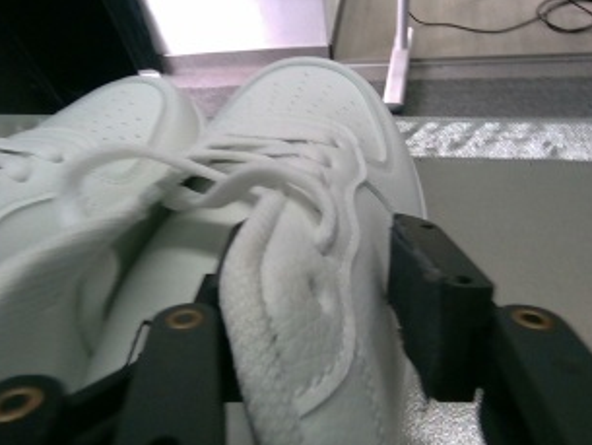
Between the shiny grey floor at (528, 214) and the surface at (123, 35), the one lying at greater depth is the surface at (123, 35).
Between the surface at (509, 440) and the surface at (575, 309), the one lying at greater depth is the surface at (575, 309).
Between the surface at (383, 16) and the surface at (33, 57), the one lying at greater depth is the surface at (383, 16).
